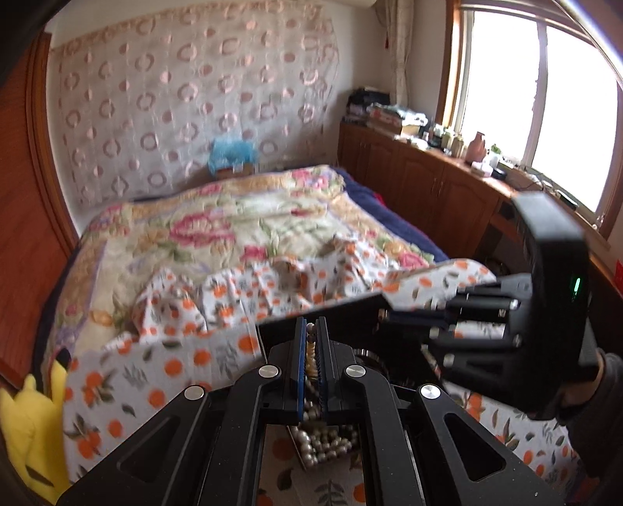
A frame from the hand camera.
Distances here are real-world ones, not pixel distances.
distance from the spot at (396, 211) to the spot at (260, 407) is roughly 177.5cm
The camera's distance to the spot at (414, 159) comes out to 135.7cm.
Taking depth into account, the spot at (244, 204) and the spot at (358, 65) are 174.0cm apart.
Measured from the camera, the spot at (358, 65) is 155.8cm away.
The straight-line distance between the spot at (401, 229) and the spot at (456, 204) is 54.9cm.
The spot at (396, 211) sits 166.2cm from the camera.
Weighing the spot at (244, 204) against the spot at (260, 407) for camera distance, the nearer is the spot at (260, 407).
